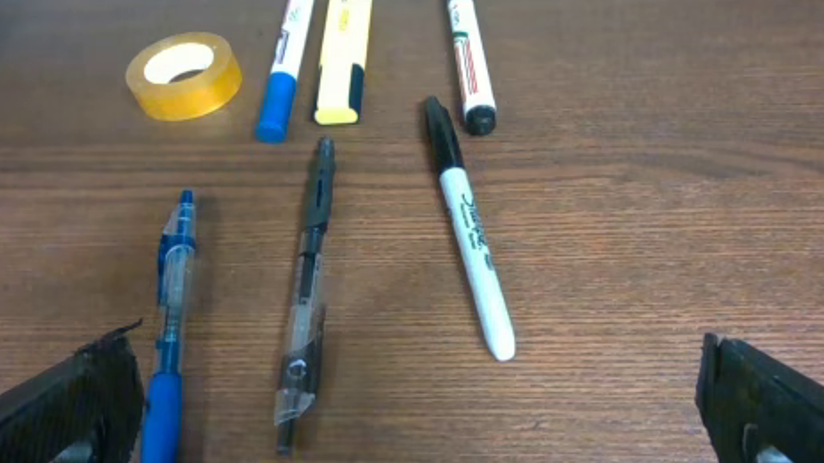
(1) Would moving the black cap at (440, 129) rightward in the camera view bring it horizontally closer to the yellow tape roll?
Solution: no
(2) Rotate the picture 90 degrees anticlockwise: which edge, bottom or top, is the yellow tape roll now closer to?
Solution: bottom
